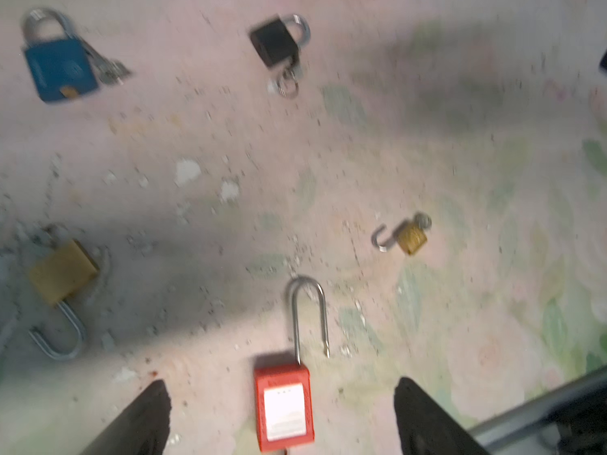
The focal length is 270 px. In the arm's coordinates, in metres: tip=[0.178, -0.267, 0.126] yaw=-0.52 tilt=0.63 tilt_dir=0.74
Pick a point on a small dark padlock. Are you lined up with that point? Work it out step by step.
Small dark padlock: pixel (277, 46)
Where the gripper would land if lowered vertically: (241, 328)
Offset right in the picture ≈ 0.024 m
Offset up in the picture ≈ 0.212 m
Picture right, in the arm's axes = (cos(yaw), sin(yaw)) = (cos(-0.52), sin(-0.52)) = (0.868, -0.497)
Picture up, in the arm's axes = (-sin(yaw), cos(yaw)) = (0.497, 0.868)
Move = offset right · picture right + offset up · picture up = 0.024 · (0.868, -0.497) + 0.212 · (0.497, 0.868) = (0.126, 0.172) m
Goal = tip + move = (0.178, -0.267) + (0.126, 0.172) = (0.304, -0.095) m
Distance to move = √(0.126² + 0.172²) = 0.213 m
Lined up (within 0.02 m)? 0.213 ≥ 0.02, so no
